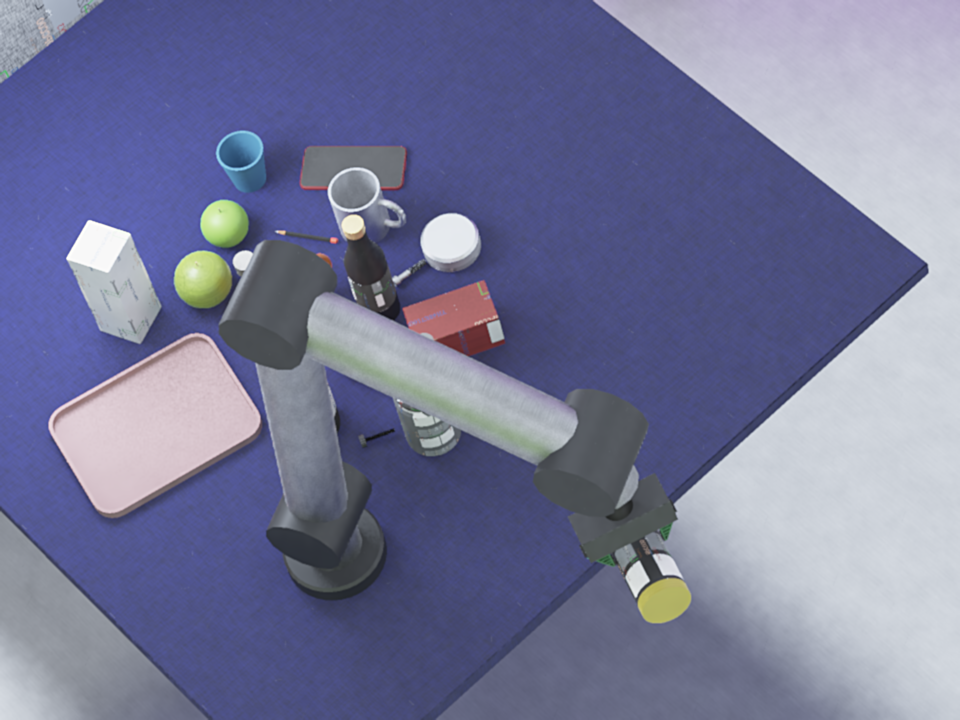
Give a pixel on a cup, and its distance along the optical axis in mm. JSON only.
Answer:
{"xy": [243, 160], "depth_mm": 5163}

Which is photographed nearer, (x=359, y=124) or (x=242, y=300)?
(x=242, y=300)

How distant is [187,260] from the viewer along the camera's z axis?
5.019 meters

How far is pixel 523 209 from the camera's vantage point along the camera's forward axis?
506.7 cm

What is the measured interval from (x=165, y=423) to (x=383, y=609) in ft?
1.498

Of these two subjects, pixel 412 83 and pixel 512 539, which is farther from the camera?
pixel 412 83

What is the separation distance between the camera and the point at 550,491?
4240 mm

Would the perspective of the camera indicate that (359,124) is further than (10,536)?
No

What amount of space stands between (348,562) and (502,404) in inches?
25.71

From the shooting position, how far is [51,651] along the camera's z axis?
5.842 m

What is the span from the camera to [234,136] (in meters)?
5.121

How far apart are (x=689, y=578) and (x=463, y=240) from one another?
3.205ft

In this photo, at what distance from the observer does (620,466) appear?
4.200m

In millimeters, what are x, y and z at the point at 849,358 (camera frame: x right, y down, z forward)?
(636, -3, 5904)

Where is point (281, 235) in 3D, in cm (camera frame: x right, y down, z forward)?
(-29.5, -18.5, 510.6)

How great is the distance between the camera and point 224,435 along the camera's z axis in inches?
194.54

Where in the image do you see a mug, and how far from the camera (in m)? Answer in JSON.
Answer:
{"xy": [363, 202], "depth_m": 5.104}

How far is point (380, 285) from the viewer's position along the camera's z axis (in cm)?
491.3

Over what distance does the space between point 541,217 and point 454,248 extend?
0.473 feet
